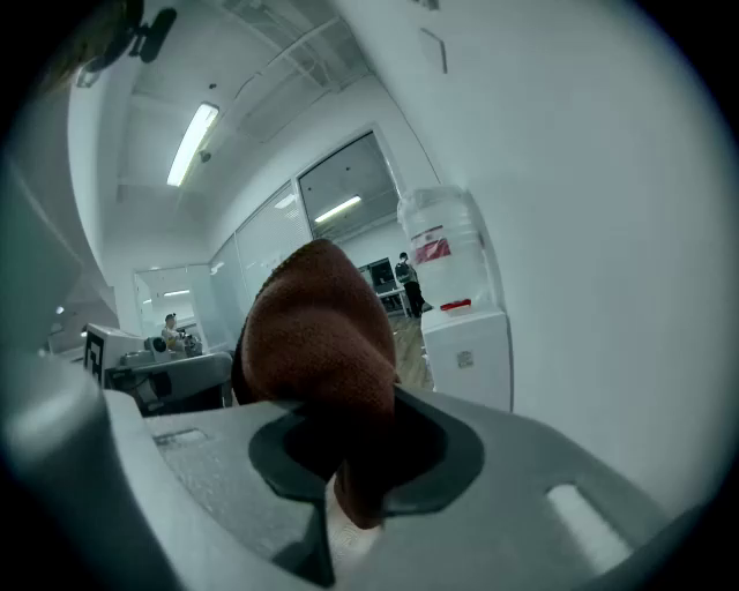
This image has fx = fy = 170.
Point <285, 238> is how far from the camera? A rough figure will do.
Point <285, 238> lies at roughly 64 in from the camera.
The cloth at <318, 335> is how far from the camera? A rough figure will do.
The cloth at <318, 335> lies at roughly 3 in from the camera.
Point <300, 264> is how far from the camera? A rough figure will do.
Point <300, 264> lies at roughly 3 in from the camera.
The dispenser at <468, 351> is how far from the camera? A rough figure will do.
The dispenser at <468, 351> lies at roughly 20 in from the camera.
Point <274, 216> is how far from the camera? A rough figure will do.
Point <274, 216> lies at roughly 65 in from the camera.
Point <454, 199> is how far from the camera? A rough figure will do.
Point <454, 199> lies at roughly 19 in from the camera.
